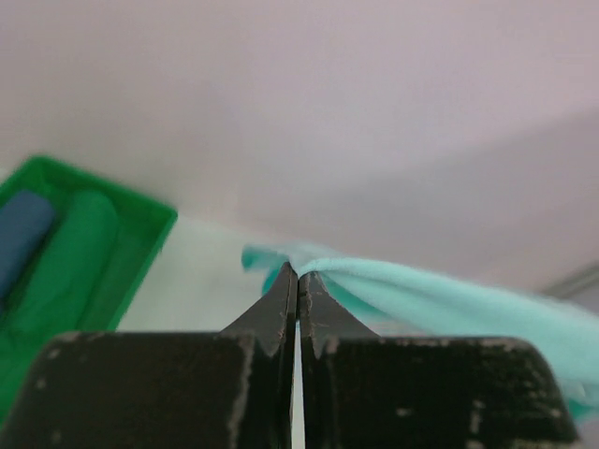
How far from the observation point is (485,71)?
0.449 metres

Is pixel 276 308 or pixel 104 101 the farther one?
pixel 104 101

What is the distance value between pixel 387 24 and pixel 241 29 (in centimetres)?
16.6

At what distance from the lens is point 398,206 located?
24.92 inches

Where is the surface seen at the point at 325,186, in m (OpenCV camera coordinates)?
(0.039, -0.065, 0.608)

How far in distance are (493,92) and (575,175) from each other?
0.222 meters

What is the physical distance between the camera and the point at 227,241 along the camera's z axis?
2.359 ft

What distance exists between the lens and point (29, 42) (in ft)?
1.479

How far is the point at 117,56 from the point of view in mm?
456

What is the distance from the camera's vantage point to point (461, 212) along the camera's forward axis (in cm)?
63.8

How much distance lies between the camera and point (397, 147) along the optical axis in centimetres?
53.8

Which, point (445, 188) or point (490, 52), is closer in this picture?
point (490, 52)

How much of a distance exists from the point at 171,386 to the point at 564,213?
2.481ft

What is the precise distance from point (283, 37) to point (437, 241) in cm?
46.9

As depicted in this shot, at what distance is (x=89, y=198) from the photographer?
590 mm

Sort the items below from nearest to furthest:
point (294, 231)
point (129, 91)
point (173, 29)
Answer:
1. point (173, 29)
2. point (129, 91)
3. point (294, 231)

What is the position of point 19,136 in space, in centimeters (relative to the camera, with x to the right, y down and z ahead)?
(-43.8, -13.9, 56.7)

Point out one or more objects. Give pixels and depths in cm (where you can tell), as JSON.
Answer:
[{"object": "dark green rolled shirt", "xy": [65, 262], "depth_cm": 51.1}, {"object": "cloth", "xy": [440, 299]}]
